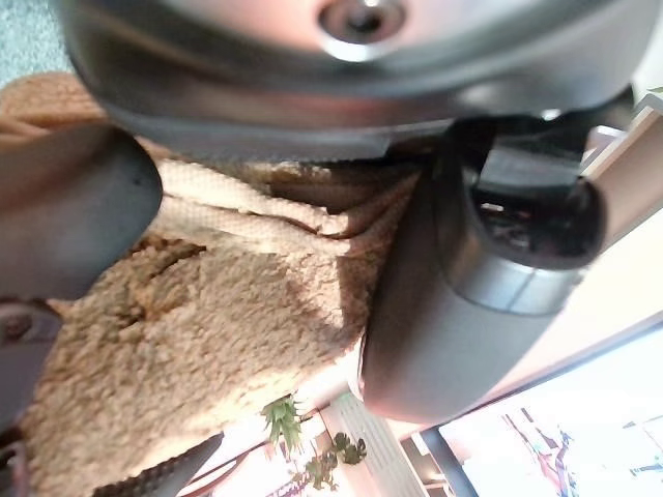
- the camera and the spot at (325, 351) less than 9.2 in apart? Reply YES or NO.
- YES.
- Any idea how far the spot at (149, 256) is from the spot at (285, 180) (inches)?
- Approximately 1.9 in.
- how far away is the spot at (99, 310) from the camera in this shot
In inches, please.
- Approximately 3.6 in.
